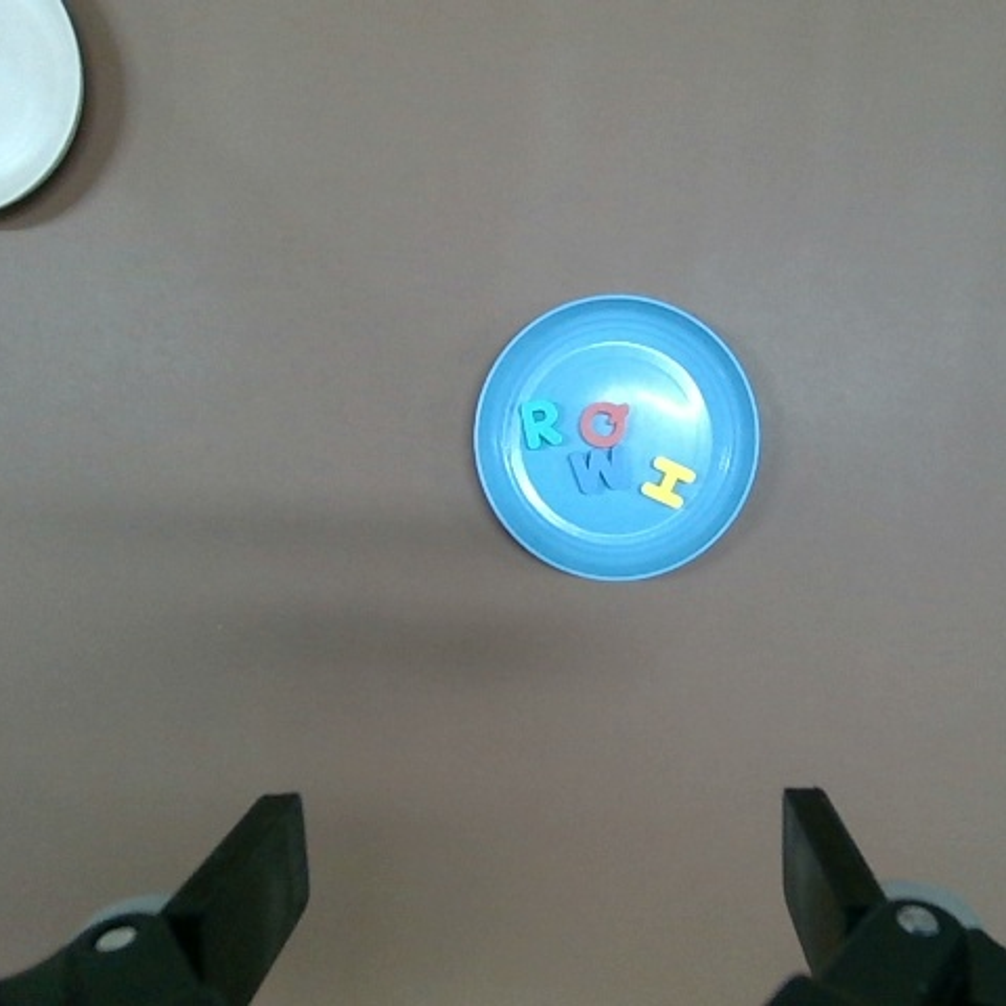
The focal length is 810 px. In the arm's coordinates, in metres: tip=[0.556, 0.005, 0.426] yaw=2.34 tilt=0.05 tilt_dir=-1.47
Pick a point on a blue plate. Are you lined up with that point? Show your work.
Blue plate: pixel (711, 504)
Going straight down, the gripper lands at: (603, 541)
Offset right in the picture ≈ 0.077 m
Offset up in the picture ≈ 0.025 m
Picture right, in the arm's axes = (cos(yaw), sin(yaw)) = (cos(2.34), sin(2.34)) = (-0.696, 0.718)
Picture up, in the arm's axes = (-sin(yaw), cos(yaw)) = (-0.718, -0.696)
Move = offset right × picture right + offset up × picture up = 0.077 × (-0.696, 0.718) + 0.025 × (-0.718, -0.696) = (-0.072, 0.038) m
New position = tip + move = (0.556, 0.005) + (-0.072, 0.038) = (0.484, 0.043) m
Distance to move = √((-0.072)² + 0.038²) = 0.081 m
Lined up (within 0.02 m)? 0.081 ≥ 0.02, so no
